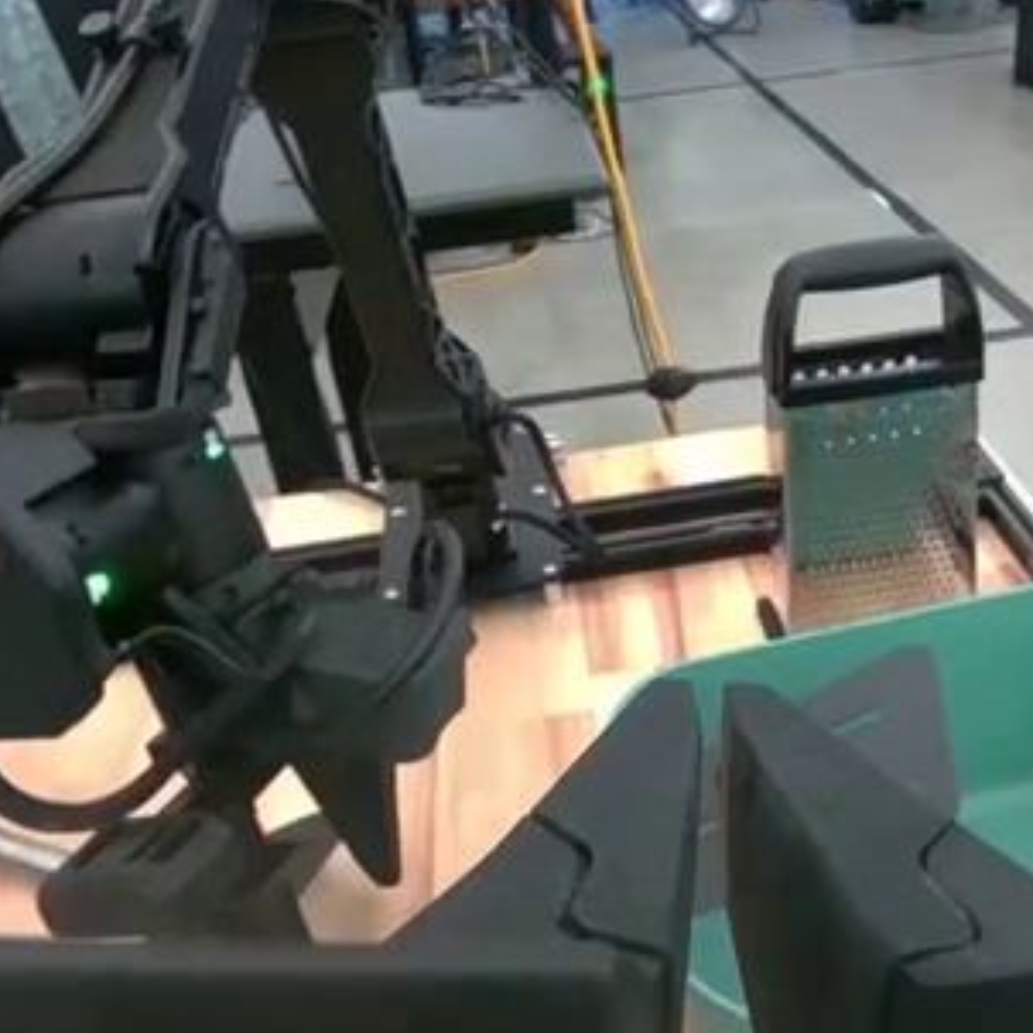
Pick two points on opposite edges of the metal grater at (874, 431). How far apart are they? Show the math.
True span ≈ 11.0 cm
Opposite edges: (780, 441), (977, 421)
Span in pixels = √((977 − 780)² + (441 − 421)²) = 198 px
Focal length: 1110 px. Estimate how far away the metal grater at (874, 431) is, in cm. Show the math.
Depth = focal length × true span ÷ span in pixels = 1110 × 11.0 ÷ 198 = 61.7 cm
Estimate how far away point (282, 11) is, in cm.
49.4
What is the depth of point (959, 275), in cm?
57.3
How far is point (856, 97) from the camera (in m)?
5.389
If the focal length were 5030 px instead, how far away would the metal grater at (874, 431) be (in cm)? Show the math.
Depth = focal length × true span ÷ span in pixels = 5030 × 11.0 ÷ 198 = 279.4 cm
